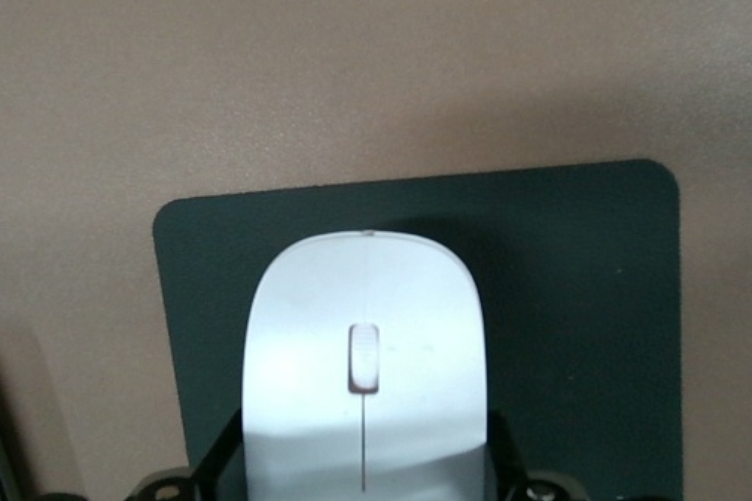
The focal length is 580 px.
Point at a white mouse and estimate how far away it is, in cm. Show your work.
Location: (365, 369)
Opposite edges: (243, 411), (486, 411)
Span in pixels = 486 - 243 = 243 px
Actual span ≈ 5.6 cm
Depth = focal length × actual span / span in pixels = 580 × 5.6 / 243 = 13.4 cm
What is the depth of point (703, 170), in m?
0.169
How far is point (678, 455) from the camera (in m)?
0.181
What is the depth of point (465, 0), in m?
0.168
